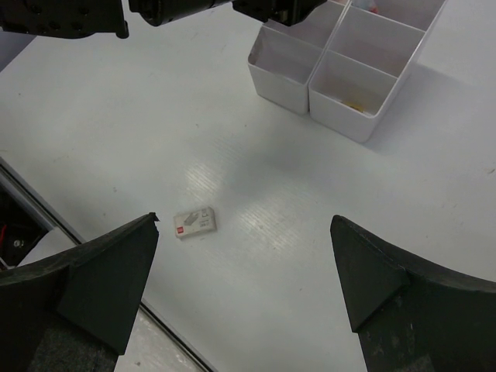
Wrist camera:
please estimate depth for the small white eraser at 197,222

40.8 centimeters

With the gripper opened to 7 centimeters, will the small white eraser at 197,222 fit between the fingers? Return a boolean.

true

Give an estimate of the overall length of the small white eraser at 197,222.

5.5 centimeters

